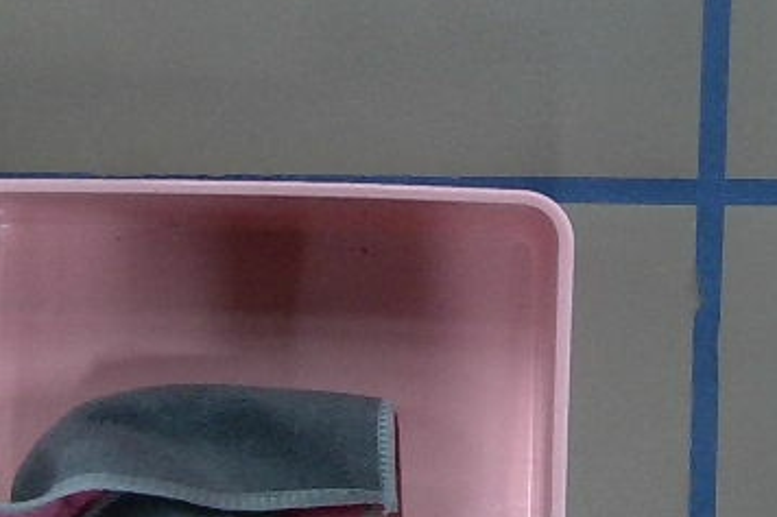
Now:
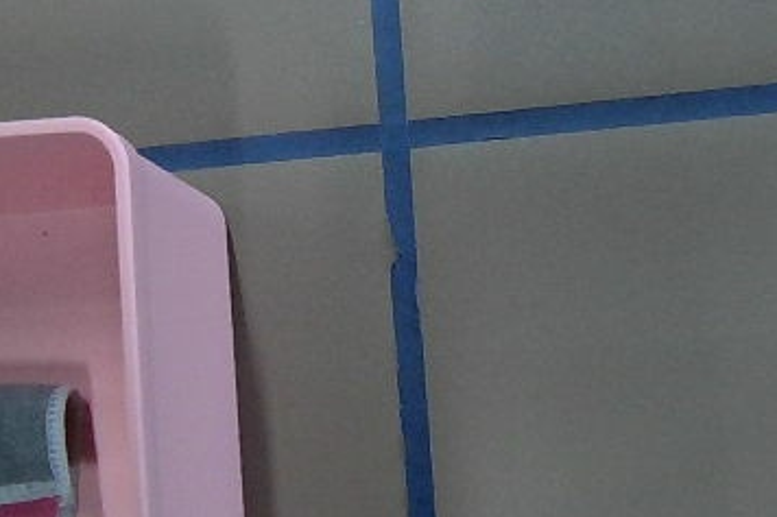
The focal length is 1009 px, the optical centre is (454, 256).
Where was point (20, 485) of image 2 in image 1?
[344, 490]
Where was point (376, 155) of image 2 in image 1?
[690, 208]
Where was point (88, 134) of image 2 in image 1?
[533, 209]
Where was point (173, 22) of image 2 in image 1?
[505, 61]
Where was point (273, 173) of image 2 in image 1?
[592, 216]
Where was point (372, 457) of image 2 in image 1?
[664, 489]
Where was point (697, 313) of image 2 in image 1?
out of view
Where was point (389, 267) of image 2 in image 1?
[696, 315]
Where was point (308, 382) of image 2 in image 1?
[609, 416]
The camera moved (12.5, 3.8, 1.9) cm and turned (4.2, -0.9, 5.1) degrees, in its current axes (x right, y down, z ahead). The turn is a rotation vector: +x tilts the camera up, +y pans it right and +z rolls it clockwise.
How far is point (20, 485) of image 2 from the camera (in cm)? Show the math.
In image 1: (344, 490)
Lens distortion: small
Corrected for the turn = (344, 490) rotated by (-4.2, 0.9, -5.1) degrees = (383, 577)
Parallax in x = 383 − 20 = 363 px
Pixels from centre = 383 − 454 = -71 px
Depth = (focal length × move right − pixels from centre × move ahead) / parallax = (1009 × 12.5 − (-71) × 1.9) / 363 = (12612.5 − (-134.9)) / 363 = 12747.4 / 363 = 35.1 cm
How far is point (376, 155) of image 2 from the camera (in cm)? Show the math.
In image 1: (690, 208)
Lens distortion: small
Corrected for the turn = (690, 208) rotated by (-4.2, 0.9, -5.1) degrees = (704, 260)
Parallax in x = 704 − 376 = 328 px
Pixels from centre = 704 − 454 = 250 px
Depth = (focal length × move right − pixels from centre × move ahead) / parallax = (1009 × 12.5 − 250 × 1.9) / 328 = (12612.5 − 475) / 328 = 12137.5 / 328 = 37.0 cm
